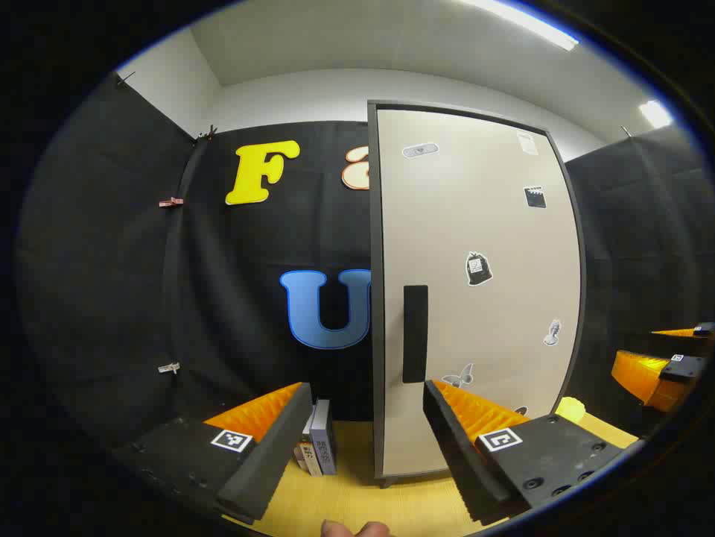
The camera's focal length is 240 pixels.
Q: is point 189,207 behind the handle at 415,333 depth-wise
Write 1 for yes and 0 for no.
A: 1
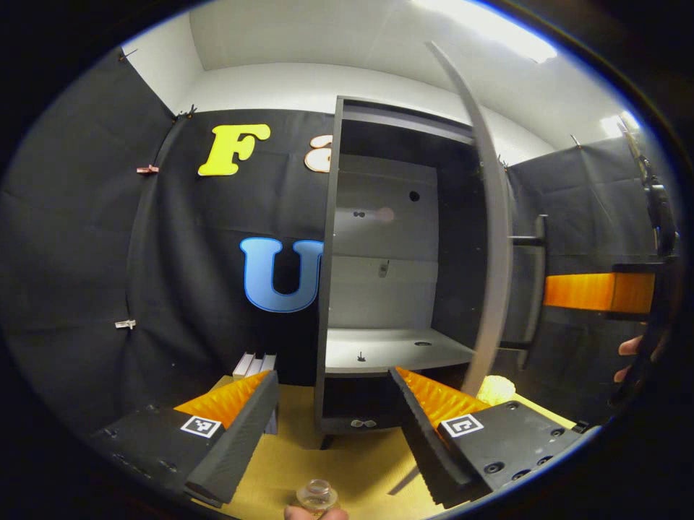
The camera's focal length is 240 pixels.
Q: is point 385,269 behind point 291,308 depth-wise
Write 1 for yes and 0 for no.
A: 0
